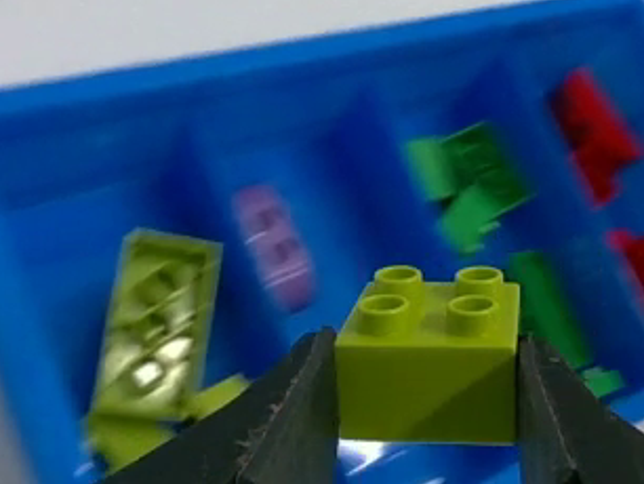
Say the depth of the spot at pixel (415, 95). Answer in cm.
Answer: Approximately 41.5 centimeters.
In this picture, how far from the camera is the spot at pixel (476, 125)? Answer in cm.
Answer: Approximately 43.5 centimeters.
Which is closer to the camera if you compare the spot at pixel (224, 15) and the spot at pixel (17, 144)?
Answer: The spot at pixel (17, 144).
The spot at pixel (344, 152) or the spot at pixel (127, 434), which one's closer?
Answer: The spot at pixel (127, 434).
If you measured straight from the spot at pixel (17, 144) to the spot at pixel (127, 434) with a ruler, what would you get? Answer in cm.
Answer: Approximately 10.9 centimeters.
How far is the spot at pixel (415, 95) away from the spot at pixel (344, 152)? Answer in cm.
Answer: Approximately 4.7 centimeters.
What's the camera's distance to the spot at pixel (501, 108)? Answer in cm.
Answer: Approximately 41.8 centimeters.
